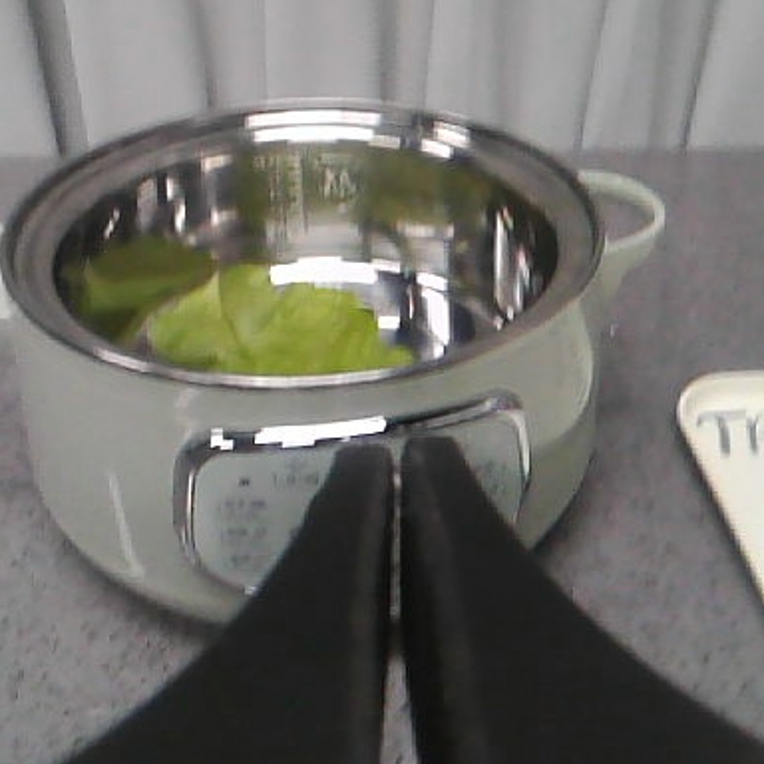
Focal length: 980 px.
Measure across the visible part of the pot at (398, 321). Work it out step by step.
True span ≈ 24.9 cm
Edge pixels: (23, 413), (636, 263)
Span in pixels = √((636 − 23)² + (413 − 263)²) = 631 px
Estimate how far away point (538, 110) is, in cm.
79.0
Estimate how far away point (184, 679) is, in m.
0.07
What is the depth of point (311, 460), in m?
0.31
